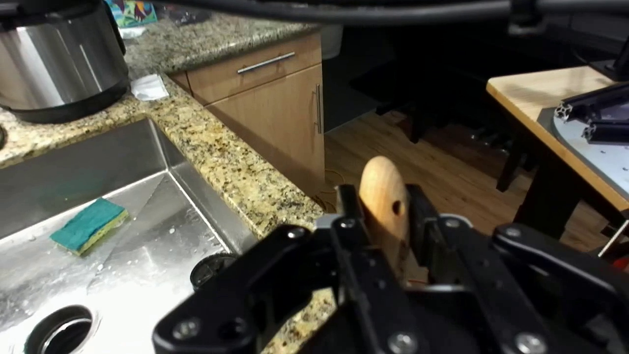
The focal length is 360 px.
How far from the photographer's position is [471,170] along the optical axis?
184.9cm

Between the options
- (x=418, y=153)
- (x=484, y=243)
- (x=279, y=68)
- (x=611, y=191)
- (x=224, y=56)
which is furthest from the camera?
(x=418, y=153)

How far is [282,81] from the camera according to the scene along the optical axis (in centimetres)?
117.7

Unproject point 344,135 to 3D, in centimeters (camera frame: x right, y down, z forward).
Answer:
(16.7, -25.0, 215.2)

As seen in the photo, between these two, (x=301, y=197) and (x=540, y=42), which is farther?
(x=540, y=42)

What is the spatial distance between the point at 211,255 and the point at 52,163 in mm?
343

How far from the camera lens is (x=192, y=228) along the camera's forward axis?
68.0 cm

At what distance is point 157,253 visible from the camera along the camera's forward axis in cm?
64.2

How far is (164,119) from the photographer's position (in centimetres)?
68.4

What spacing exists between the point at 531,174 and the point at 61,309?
6.376 ft

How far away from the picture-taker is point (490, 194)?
170.8 centimetres

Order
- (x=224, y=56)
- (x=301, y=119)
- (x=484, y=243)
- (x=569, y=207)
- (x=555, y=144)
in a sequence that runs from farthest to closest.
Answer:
(x=301, y=119) > (x=224, y=56) > (x=569, y=207) > (x=555, y=144) > (x=484, y=243)

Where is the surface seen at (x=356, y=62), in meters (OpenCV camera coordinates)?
(0.319, -0.929, 2.896)

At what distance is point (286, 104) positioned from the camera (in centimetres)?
124.5

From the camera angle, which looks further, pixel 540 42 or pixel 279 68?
pixel 540 42

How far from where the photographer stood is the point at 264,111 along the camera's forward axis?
119.7 cm

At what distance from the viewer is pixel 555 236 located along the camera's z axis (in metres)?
0.729

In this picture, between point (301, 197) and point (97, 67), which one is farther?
point (97, 67)

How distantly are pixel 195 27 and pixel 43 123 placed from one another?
0.562 metres

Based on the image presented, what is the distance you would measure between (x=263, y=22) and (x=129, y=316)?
2.898 feet

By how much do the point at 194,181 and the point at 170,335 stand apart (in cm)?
59.9

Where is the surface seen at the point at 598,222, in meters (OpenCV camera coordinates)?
(1.216, 0.194, 1.559)

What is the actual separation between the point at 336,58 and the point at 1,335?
2.787m
